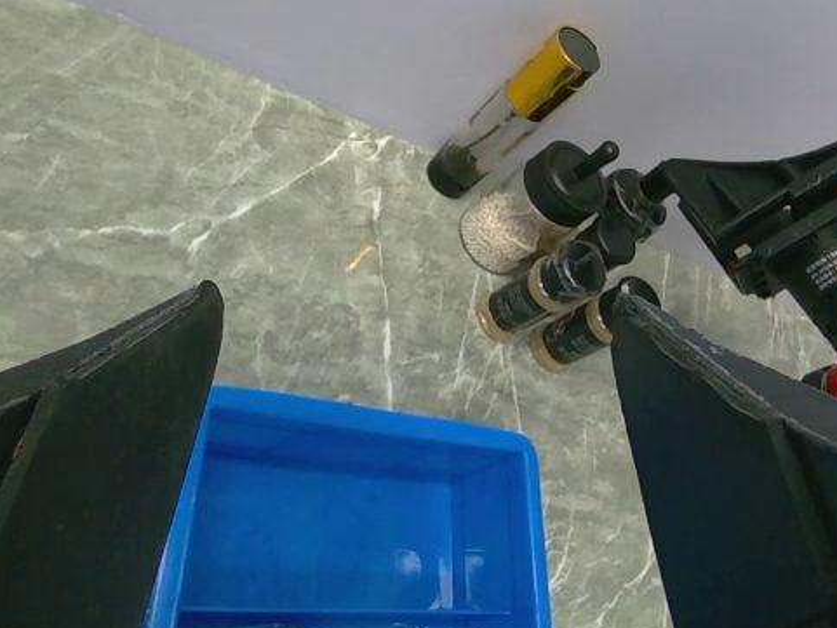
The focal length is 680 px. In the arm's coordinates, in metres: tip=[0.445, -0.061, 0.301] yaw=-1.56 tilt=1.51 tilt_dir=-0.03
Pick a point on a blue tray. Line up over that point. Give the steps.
Blue tray: at (341, 521)
Going straight down, the gripper lands at: (138, 530)
Gap right in the image: about 0.110 m
Gap up in the image: about 0.019 m
Image right, in the arm's axes = (cos(yaw), sin(yaw)) = (cos(-1.56), sin(-1.56)) = (0.011, -1.000)
Image up, in the arm's axes = (-sin(yaw), cos(yaw)) = (1.000, 0.011)
Move = gap right * image right + gap up * image up = 0.110 * (0.011, -1.000) + 0.019 * (1.000, 0.011) = (0.020, -0.110) m
Target = tip + move = (0.445, -0.061) + (0.020, -0.110) = (0.465, -0.171) m
Distance to move = sqrt(0.020^2 + (-0.110)^2) = 0.112 m
Already lined up (within 0.02 m)? 0.112 >= 0.02, so no
